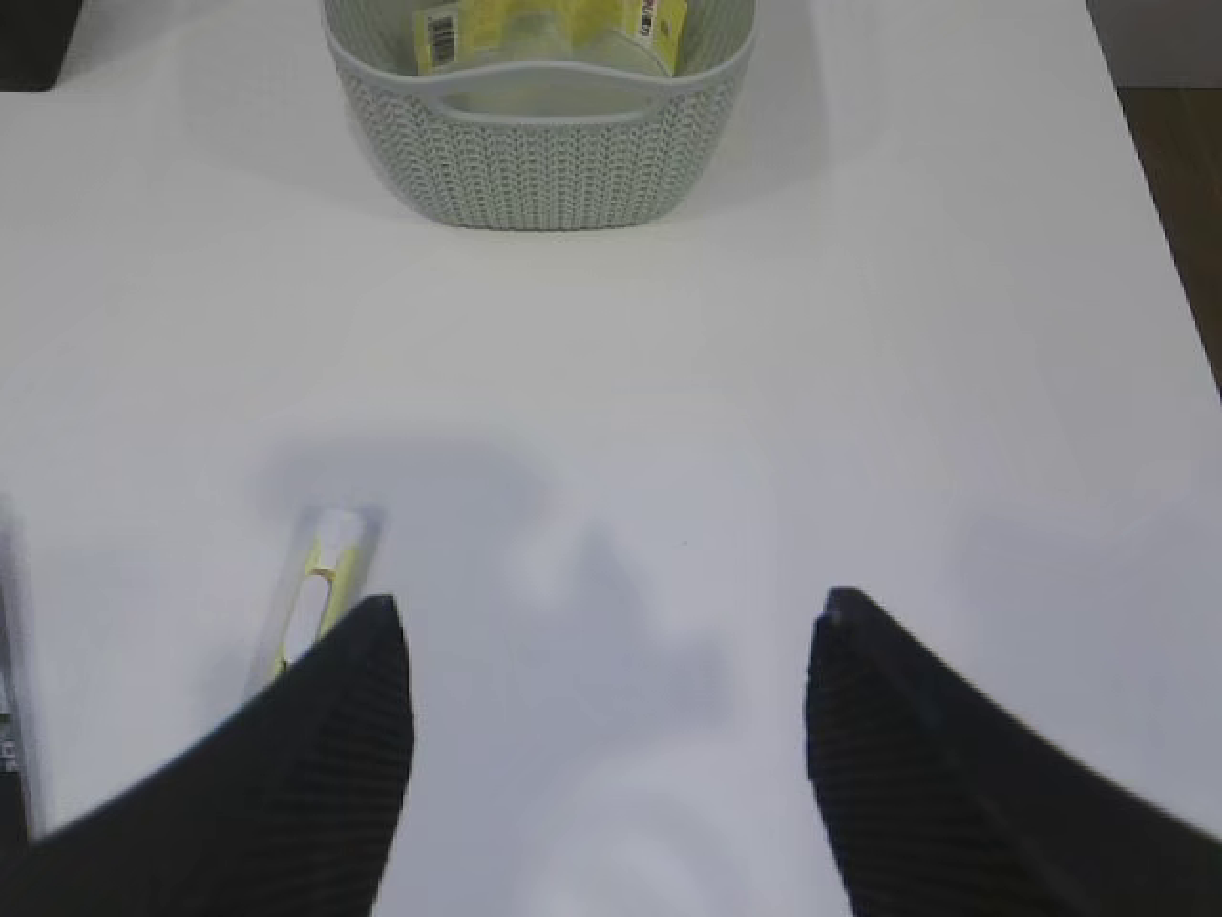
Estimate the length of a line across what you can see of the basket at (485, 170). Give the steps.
Real size: about 13.1 cm
Edge pixels: (356, 115), (728, 115)
Apparent size = 728 - 356 = 372 px
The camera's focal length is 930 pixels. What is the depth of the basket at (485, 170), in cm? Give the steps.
Distance = focal length * real size / apparent size = 930 * 13.1 / 372 = 32.8 cm
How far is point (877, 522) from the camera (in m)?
0.335
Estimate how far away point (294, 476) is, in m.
0.334
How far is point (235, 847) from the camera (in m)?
0.068
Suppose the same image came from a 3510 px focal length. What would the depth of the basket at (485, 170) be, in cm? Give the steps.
Distance = focal length * real size / apparent size = 3510 * 13.1 / 372 = 123.6 cm
